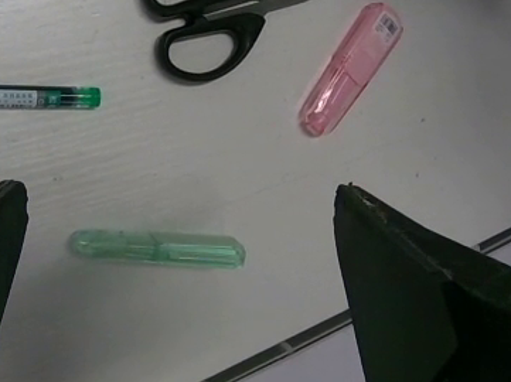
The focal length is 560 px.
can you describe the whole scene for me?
a pale tabletop is seen from above, with a few stationery-like items spread out on it. there's a translucent green case, a translucent pink case with a barcode label, a pen with a green end and part of a pair of black-handled scissors. dark gripper fingers come in from the left and right edges.
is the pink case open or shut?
the pink case looks shut.
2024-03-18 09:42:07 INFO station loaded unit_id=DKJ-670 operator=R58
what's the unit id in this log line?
the unit id is DKJ-670.
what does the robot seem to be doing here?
probably picking up desk items
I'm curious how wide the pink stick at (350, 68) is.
Approx. 2.5 centimeters
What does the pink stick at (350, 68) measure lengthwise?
Approx. 8.6 centimeters
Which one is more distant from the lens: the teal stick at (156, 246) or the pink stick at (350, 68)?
The pink stick
